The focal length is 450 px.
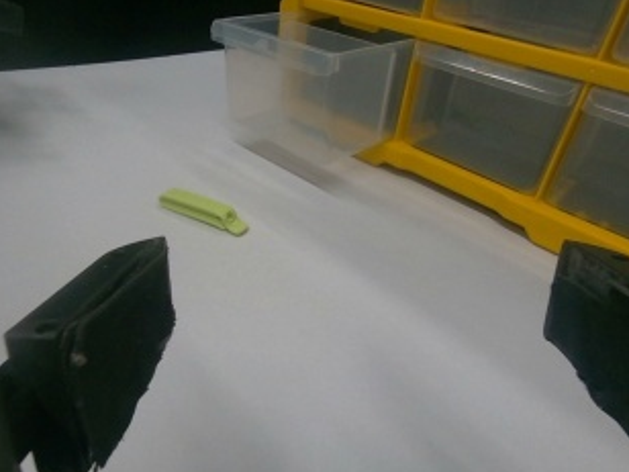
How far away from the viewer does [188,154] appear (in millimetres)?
371

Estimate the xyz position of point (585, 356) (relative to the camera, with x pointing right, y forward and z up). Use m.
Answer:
(0.051, 0.084, -0.023)

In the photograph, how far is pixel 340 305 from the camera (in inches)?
9.44

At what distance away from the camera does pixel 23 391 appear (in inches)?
2.42

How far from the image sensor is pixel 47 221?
27.6 cm

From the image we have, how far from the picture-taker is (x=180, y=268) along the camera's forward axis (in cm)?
25.2

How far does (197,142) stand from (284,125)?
0.334 ft

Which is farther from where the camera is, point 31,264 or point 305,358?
point 31,264

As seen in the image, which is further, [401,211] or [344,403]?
[401,211]

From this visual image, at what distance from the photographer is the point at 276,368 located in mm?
202

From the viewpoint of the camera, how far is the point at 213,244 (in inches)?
10.75

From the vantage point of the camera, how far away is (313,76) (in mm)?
291

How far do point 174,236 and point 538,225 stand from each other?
0.241 m

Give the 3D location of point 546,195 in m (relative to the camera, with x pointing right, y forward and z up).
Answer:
(0.159, 0.303, 0.028)

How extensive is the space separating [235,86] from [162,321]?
0.981 ft

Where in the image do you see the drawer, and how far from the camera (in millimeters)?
(311, 88), 298 millimeters

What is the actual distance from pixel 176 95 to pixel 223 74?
102mm

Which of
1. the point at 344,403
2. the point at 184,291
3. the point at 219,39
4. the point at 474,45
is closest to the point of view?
the point at 344,403
